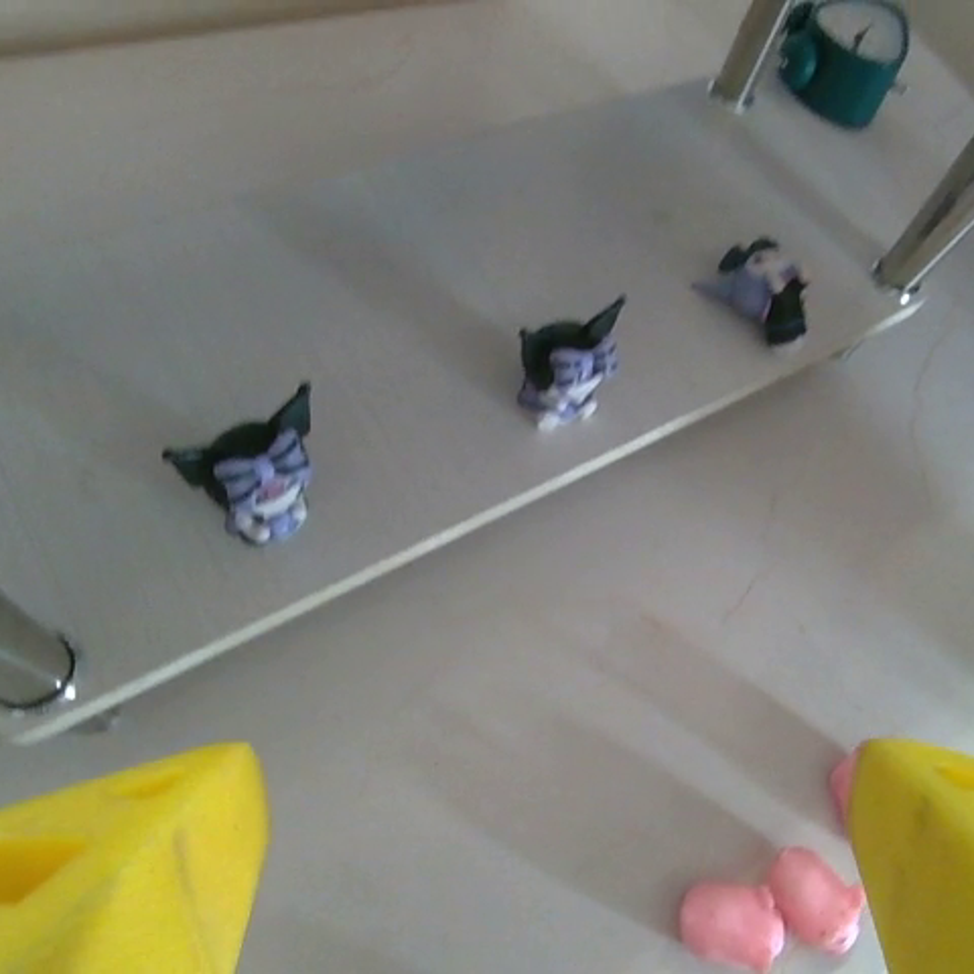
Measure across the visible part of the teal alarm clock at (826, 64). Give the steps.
Physical size ≈ 8.5 cm
Edges: (782, 64), (901, 64)
Apparent size = 901 - 782 = 119 px
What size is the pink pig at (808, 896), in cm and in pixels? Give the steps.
Physical size ≈ 4.2 cm
Edges: (772, 870), (857, 933)
Apparent size = √((857 - 772)² + (933 - 870)²) = 106 px
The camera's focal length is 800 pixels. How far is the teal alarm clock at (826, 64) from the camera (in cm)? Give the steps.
Depth = focal length × physical size / apparent size = 800 × 8.5 / 119 = 57.1 cm
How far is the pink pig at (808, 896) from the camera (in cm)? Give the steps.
Depth = focal length × physical size / apparent size = 800 × 4.2 / 106 = 31.7 cm
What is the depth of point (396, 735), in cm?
35.3
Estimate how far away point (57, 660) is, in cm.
26.6
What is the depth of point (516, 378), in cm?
37.2
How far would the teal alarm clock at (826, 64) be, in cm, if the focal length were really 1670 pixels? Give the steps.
Depth = focal length × physical size / apparent size = 1670 × 8.5 / 119 = 119.3 cm
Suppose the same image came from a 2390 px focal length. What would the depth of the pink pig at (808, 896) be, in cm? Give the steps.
Depth = focal length × physical size / apparent size = 2390 × 4.2 / 106 = 94.7 cm
